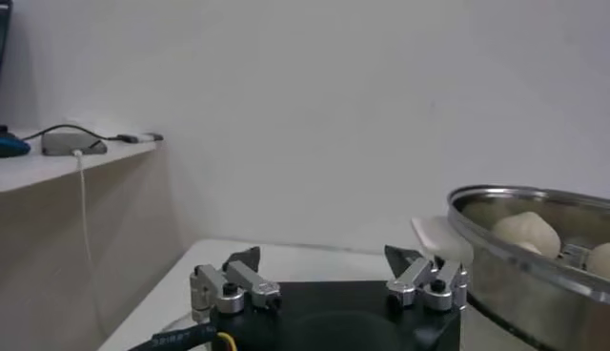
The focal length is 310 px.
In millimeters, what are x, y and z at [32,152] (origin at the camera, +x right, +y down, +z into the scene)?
(-413, -40, 465)

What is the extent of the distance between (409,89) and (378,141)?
11.5cm

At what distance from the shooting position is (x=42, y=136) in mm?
494

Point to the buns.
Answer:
(522, 232)

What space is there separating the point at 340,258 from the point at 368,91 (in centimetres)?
34.3

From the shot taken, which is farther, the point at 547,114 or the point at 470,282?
the point at 547,114

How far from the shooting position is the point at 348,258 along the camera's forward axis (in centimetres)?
65.8

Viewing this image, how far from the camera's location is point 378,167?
0.645 metres

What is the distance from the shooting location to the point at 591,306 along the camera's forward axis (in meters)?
0.214

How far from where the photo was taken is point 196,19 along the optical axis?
1.980 feet

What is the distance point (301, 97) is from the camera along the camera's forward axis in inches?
24.57

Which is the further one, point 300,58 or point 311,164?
point 311,164

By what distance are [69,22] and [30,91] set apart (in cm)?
17.3

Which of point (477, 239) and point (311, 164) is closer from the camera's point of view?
point (477, 239)

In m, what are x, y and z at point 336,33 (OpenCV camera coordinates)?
(0.055, -0.273, 0.590)

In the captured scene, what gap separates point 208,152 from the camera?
2.178 feet

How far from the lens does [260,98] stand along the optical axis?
2.070 ft

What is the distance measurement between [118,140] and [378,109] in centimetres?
49.9
